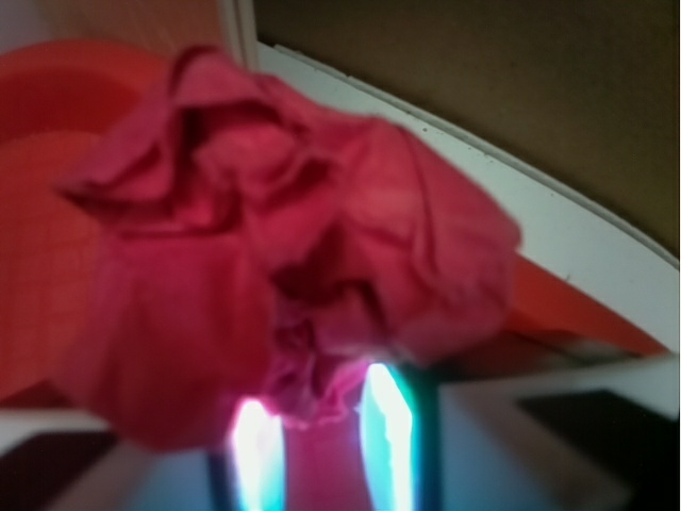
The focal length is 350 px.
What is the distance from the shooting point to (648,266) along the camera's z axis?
90 millimetres

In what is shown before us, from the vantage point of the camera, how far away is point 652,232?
0.09m
